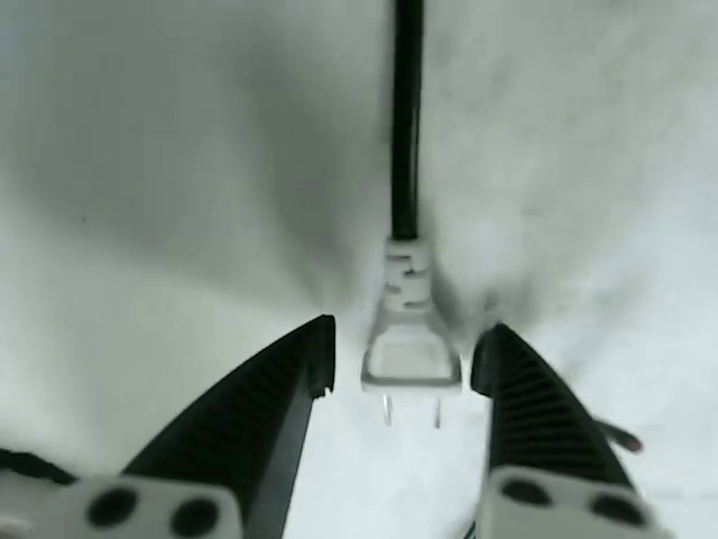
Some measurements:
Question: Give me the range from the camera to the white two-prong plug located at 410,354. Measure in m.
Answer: The white two-prong plug located at 410,354 sits about 0.118 meters away.

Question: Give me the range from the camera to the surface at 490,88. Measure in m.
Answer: The surface at 490,88 sits about 0.089 meters away.

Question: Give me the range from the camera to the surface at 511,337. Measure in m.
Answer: The surface at 511,337 sits about 0.114 meters away.

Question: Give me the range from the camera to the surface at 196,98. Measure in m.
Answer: The surface at 196,98 sits about 0.095 meters away.

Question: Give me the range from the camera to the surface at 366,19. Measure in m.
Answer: The surface at 366,19 sits about 0.085 meters away.

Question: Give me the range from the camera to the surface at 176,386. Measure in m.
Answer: The surface at 176,386 sits about 0.143 meters away.

